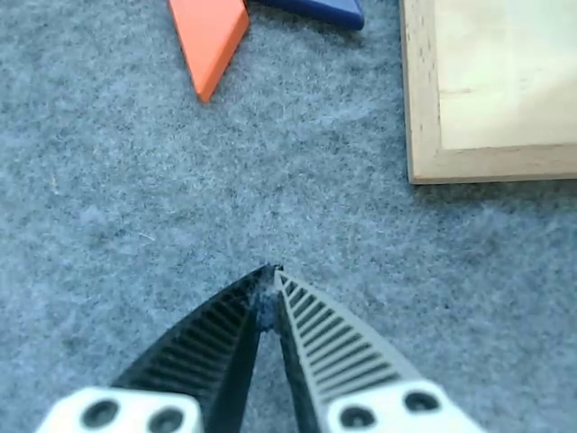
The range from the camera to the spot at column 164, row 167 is 5.6 inches.
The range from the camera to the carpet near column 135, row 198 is 5.6 inches.
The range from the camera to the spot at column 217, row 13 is 5.4 inches.
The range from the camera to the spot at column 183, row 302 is 5.4 inches.
